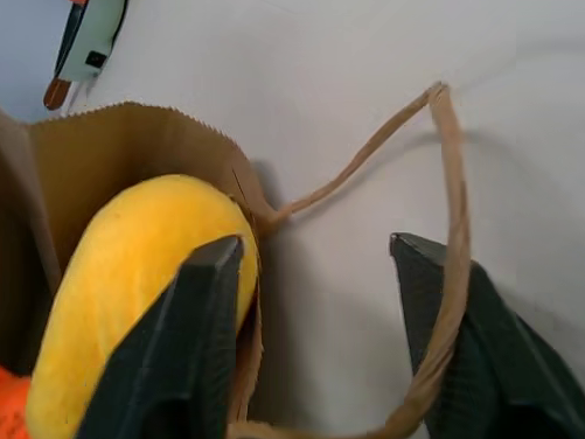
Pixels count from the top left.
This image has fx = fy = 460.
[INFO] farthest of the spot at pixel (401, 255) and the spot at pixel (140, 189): spot at pixel (140, 189)
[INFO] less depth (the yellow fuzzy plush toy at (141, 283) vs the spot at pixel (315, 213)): yellow fuzzy plush toy at (141, 283)
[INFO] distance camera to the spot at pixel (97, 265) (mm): 121
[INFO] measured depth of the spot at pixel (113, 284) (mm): 119
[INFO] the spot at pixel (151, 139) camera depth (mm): 155
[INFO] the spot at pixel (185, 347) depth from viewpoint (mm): 64
